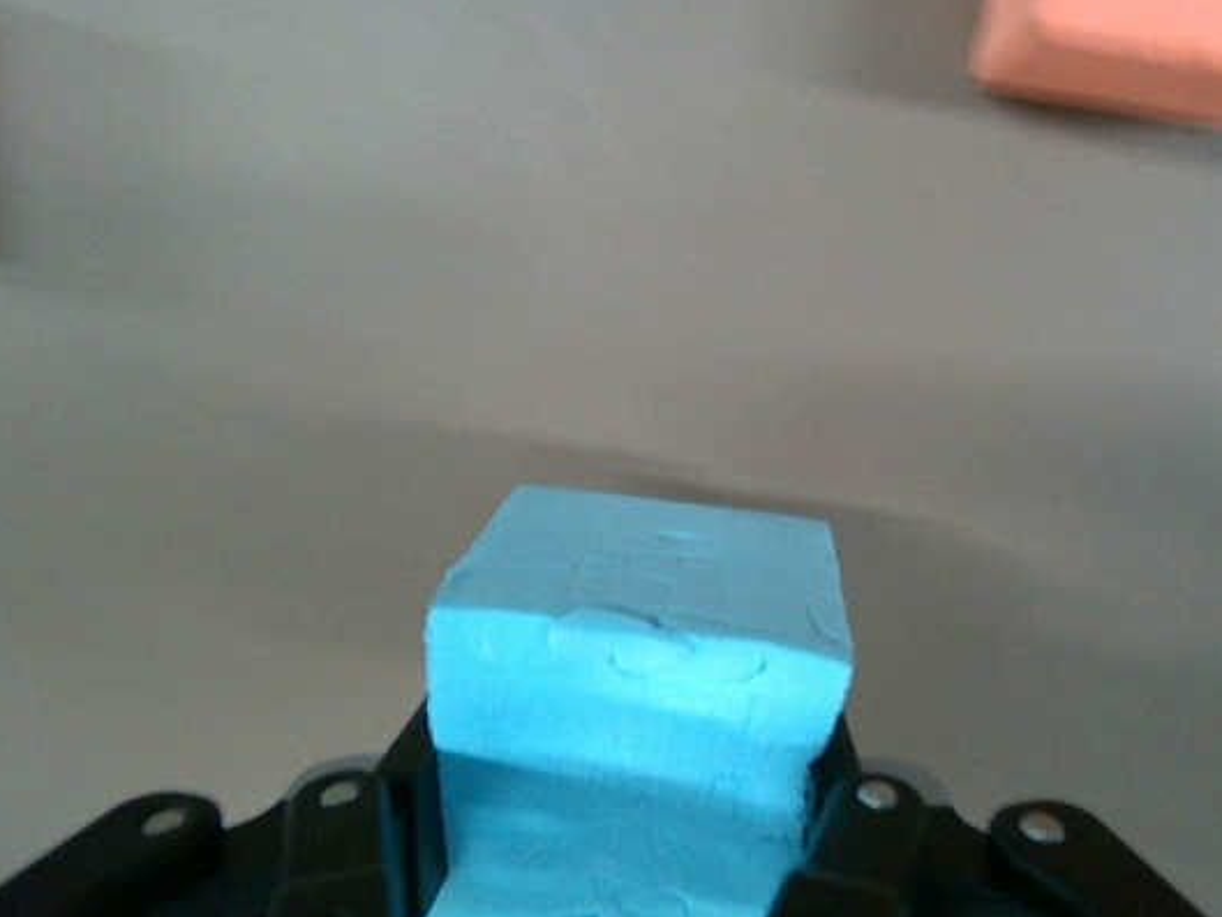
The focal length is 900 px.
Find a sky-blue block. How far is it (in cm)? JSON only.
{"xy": [641, 659], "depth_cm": 11.9}
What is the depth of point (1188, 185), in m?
0.206
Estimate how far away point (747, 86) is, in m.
0.213
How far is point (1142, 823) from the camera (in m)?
0.234
